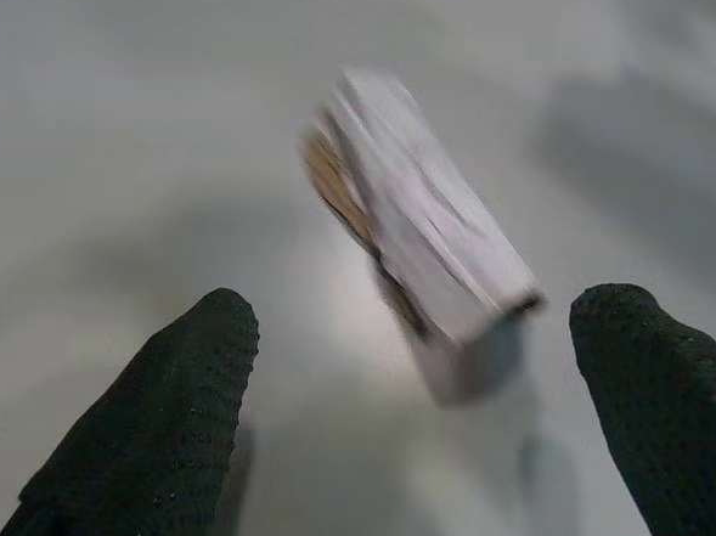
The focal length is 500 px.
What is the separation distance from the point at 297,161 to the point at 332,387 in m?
0.09

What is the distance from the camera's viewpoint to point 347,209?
172mm

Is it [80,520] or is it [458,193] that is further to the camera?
[458,193]

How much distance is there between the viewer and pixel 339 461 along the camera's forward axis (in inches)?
5.21

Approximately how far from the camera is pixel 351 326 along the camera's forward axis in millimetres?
152

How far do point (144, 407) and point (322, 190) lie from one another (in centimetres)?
12.3

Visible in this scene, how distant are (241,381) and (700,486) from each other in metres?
0.07

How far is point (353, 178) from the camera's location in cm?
17.7

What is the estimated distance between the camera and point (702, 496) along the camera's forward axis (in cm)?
6.2

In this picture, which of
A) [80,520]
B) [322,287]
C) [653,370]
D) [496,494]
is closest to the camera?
[80,520]

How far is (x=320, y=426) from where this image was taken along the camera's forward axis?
137 mm

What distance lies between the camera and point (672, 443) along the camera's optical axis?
0.222ft

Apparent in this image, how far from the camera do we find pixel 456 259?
0.14 m

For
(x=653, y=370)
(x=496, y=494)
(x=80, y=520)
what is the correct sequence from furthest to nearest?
(x=496, y=494) > (x=653, y=370) > (x=80, y=520)

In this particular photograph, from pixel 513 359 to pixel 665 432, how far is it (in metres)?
0.08

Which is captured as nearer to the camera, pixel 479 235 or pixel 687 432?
pixel 687 432

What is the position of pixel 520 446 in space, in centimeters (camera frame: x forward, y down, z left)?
(13.6, 5.0, -4.5)

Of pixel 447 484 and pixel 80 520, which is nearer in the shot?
pixel 80 520

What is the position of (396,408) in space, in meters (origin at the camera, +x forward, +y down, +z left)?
(0.140, 0.040, -0.011)

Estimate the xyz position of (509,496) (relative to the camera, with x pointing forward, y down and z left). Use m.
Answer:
(0.129, 0.061, -0.040)

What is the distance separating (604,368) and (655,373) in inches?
0.50

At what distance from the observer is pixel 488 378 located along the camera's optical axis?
0.14 m

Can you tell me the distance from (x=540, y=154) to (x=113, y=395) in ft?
0.58
